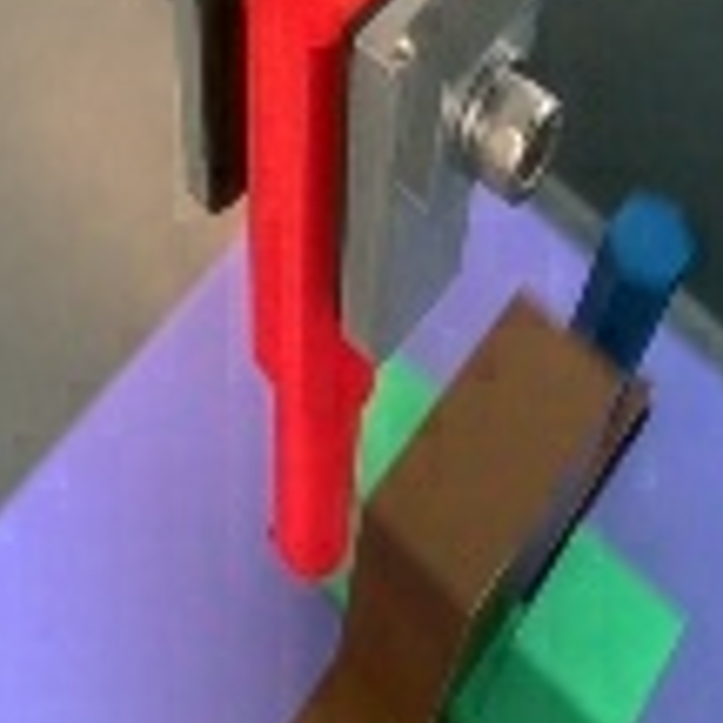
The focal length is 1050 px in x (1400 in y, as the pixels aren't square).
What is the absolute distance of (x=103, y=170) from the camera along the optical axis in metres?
0.426

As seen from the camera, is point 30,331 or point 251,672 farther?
point 30,331

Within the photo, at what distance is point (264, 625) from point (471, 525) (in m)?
0.091

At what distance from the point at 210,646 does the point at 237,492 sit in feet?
0.125

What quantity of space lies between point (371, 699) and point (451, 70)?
0.629ft

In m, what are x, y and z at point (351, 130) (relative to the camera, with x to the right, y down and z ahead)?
(-0.001, -0.020, 0.126)

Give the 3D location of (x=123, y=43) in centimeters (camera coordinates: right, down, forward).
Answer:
(-10.5, -10.4, 45.6)

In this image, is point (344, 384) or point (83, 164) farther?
point (83, 164)

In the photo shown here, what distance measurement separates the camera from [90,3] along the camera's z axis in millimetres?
463

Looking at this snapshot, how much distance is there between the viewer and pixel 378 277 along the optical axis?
0.134m

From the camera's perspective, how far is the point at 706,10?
38.7cm

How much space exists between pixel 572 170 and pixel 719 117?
2.68 inches

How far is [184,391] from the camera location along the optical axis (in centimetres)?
32.7

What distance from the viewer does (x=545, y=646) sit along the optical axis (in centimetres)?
24.6

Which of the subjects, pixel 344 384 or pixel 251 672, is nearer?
pixel 344 384

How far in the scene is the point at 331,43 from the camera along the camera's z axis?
12.5 centimetres

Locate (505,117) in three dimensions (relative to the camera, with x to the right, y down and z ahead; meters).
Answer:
(0.015, -0.019, 0.115)

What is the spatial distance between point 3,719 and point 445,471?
0.448 ft

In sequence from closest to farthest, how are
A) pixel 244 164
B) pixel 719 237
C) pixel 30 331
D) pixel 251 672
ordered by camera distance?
pixel 244 164 → pixel 251 672 → pixel 30 331 → pixel 719 237

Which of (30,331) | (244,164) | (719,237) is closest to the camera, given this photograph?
(244,164)

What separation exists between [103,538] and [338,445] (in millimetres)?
147

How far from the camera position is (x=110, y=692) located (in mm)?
285

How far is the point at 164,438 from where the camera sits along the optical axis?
32.0cm
